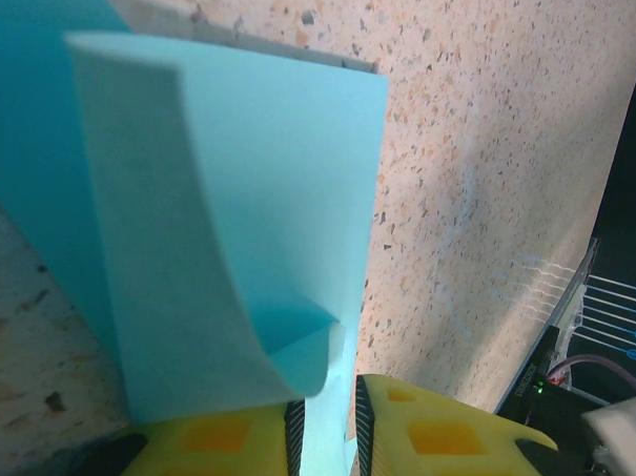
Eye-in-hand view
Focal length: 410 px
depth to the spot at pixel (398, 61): 9 cm
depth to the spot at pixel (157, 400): 7 cm
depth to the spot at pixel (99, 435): 6 cm
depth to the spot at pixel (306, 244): 8 cm
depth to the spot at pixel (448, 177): 13 cm
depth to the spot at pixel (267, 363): 8 cm
